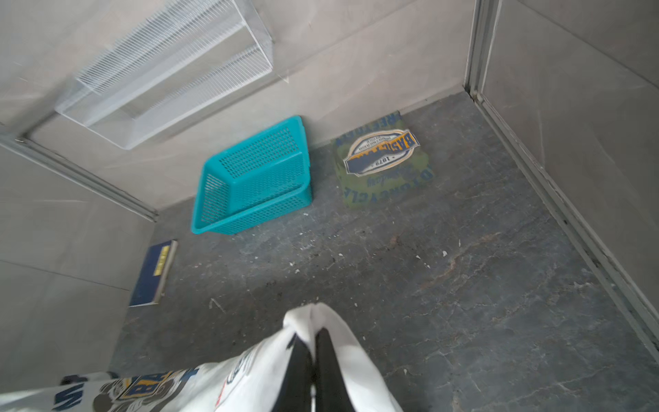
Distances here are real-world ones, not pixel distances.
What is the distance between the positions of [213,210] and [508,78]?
79.5 cm

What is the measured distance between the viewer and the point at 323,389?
0.205 feet

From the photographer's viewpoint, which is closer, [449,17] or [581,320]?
[581,320]

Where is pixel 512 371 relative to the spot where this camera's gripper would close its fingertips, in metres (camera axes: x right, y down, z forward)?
(0.288, 0.178, 0.248)

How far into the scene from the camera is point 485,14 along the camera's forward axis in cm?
49.1

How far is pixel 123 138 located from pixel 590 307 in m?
0.968

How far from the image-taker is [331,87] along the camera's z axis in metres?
0.599

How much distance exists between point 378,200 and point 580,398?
1.352 feet

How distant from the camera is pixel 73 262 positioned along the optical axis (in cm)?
68.2

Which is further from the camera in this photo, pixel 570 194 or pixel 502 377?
pixel 570 194

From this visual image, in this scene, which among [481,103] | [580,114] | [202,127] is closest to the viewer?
[580,114]

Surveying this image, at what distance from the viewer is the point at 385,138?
0.639 m

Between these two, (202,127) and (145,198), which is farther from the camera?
(145,198)

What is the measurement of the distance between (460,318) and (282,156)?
0.595 meters

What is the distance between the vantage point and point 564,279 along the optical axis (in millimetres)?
368

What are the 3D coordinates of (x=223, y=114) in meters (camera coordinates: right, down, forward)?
(-0.262, -0.236, 0.635)

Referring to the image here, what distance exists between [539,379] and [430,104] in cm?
58.8

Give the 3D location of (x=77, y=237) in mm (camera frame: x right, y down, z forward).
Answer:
(-733, 88, 701)

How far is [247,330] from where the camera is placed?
0.530 meters

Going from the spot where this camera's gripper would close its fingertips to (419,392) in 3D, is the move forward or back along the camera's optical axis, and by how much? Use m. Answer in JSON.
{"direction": "forward", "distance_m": 0.274}

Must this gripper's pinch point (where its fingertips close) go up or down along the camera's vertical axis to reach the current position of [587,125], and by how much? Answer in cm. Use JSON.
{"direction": "up", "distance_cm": 17.2}

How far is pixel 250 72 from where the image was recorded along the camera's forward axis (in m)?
0.483

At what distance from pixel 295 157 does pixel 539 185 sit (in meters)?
0.591

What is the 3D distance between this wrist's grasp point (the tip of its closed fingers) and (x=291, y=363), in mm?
25

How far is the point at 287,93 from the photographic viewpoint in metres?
0.600

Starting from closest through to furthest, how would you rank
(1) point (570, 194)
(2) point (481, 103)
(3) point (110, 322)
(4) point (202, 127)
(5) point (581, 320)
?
(5) point (581, 320) → (1) point (570, 194) → (2) point (481, 103) → (4) point (202, 127) → (3) point (110, 322)

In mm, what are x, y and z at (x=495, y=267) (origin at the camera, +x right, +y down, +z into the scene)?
(314, 101, 410)
